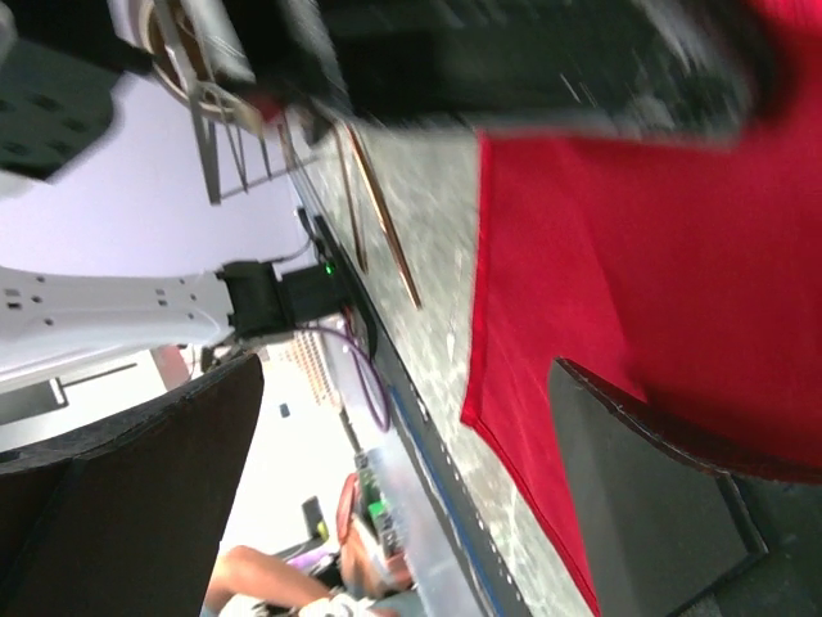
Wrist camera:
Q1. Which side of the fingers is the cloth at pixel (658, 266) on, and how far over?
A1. right: 65 mm

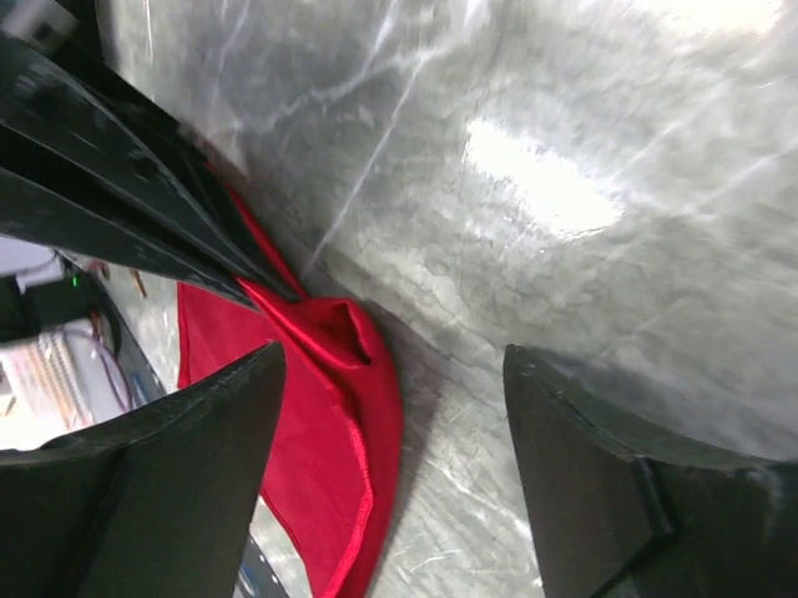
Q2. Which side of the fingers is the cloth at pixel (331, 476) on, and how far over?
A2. left: 36 mm

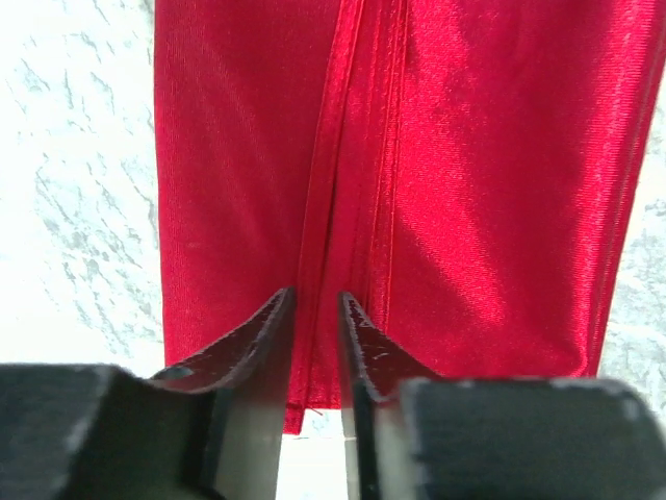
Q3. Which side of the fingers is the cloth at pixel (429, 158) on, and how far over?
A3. right: 37 mm

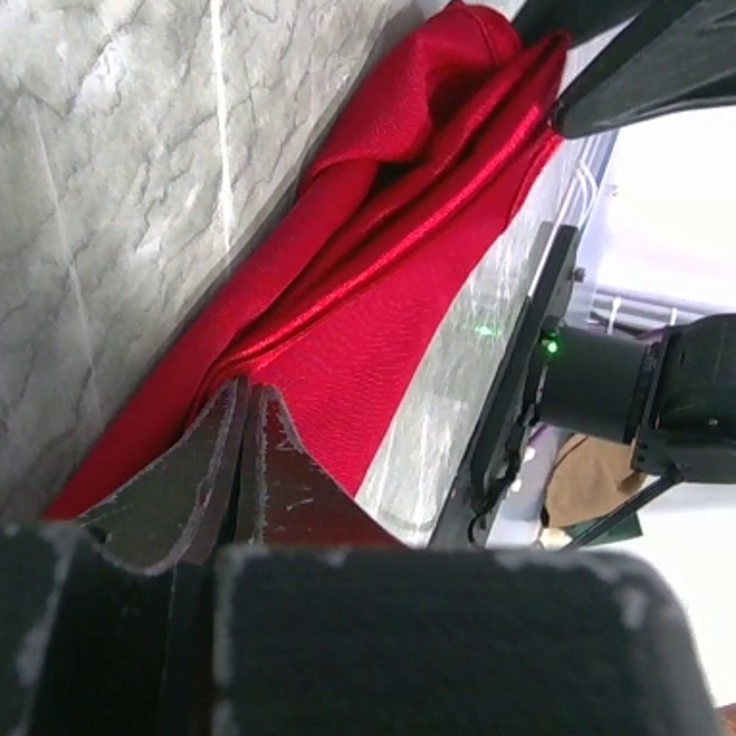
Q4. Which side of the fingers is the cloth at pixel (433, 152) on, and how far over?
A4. right: 42 mm

